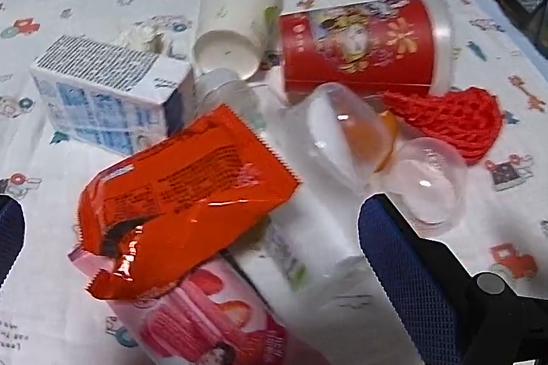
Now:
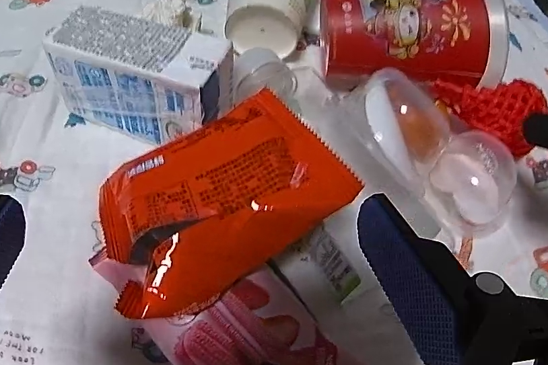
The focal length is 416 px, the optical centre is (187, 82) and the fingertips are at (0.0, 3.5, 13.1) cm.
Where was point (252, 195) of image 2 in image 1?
[205, 194]
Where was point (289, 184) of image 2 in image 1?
[236, 184]
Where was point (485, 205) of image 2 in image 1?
[438, 205]
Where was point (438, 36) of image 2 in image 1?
[385, 51]
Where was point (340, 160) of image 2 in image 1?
[283, 164]
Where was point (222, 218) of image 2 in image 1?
[178, 213]
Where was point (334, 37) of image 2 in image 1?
[288, 57]
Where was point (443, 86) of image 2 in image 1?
[391, 96]
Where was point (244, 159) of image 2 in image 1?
[199, 164]
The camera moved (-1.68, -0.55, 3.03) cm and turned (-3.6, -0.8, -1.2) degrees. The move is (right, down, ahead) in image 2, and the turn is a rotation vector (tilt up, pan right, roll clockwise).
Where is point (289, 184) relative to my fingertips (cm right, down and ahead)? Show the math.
In image 1: (236, 184)
Lens distortion: small
Corrected for the turn = (236, 184) rotated by (3.6, 0.8, 1.2) degrees = (239, 158)
Parallax in x = 239 - 289 = -50 px
Pixels from centre = 239 - 187 = 52 px
Depth = (focal length * move right - pixels from centre * move ahead) / parallax = (416 * (-1.68) - 52 * 3.03) / (-50) = (-698.88 - 157.56) / (-50) = -856.44 / (-50) = 17.1 cm
Right of the camera ~ 4.4 cm
Down from the camera ~ 4.4 cm
From the fingertips = (right, down, depth) - fingertips = (4.4, 4.4, 17.1) - (0.0, 3.5, 13.1) = (4.4, 0.9, 4.0) cm
Would closing now pinch that exact spot? no
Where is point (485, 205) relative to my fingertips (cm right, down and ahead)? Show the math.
In image 1: (438, 205)
Lens distortion: too large to triangulate
Estimated depth ~ 18.9 cm
Right of the camera ~ 17.4 cm
Down from the camera ~ 7.2 cm
From the fingertips = (right, down, depth) - fingertips = (17.4, 7.2, 18.9) - (0.0, 3.5, 13.1) = (17.4, 3.7, 5.8) cm
Would closing now pinch that exact spot? no
